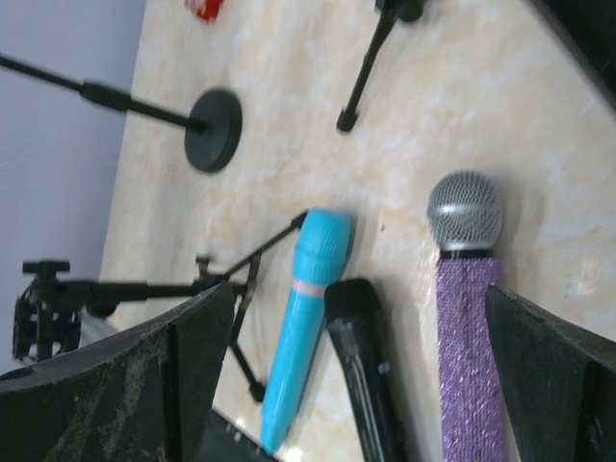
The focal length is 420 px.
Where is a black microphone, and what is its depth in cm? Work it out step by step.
Pixel: (350, 297)
Edge pixels: (345, 375), (389, 367)
Span in pixels = √((389 − 345)² + (375 − 367)²) = 45 px
Actual span ≈ 3.4 cm
Distance = focal length × actual span / span in pixels = 420 × 3.4 / 45 = 31.7 cm
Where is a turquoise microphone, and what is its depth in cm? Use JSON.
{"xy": [322, 245], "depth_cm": 34.5}
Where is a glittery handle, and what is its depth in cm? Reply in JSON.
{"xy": [473, 418], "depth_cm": 25.5}
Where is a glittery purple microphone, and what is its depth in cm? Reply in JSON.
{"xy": [464, 214], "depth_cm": 26.1}
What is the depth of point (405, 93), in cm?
35.4
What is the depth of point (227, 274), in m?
0.460
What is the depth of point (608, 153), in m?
0.254
